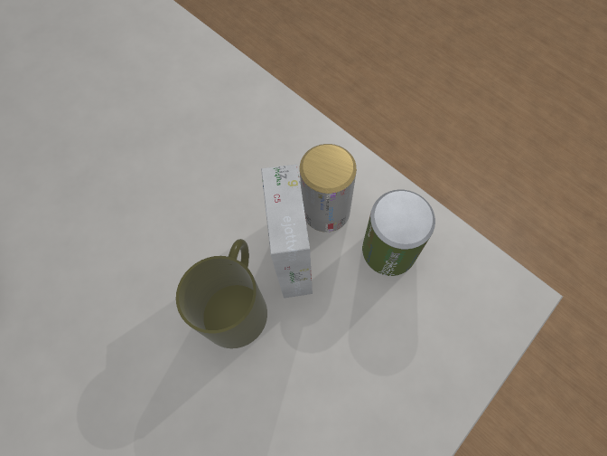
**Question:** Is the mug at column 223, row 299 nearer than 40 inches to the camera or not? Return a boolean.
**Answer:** True

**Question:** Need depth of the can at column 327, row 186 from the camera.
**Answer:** Roughly 19.2 inches from the viewpoint.

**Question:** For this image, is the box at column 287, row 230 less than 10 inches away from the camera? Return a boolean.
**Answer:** False

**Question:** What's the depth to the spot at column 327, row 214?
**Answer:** Looks like 21.3 inches.

